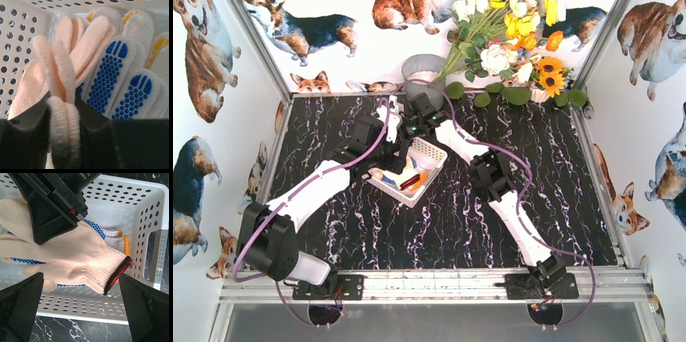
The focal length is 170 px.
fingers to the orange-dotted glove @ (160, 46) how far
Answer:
Approximately 8.9 cm
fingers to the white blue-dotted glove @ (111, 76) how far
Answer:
Approximately 4.5 cm
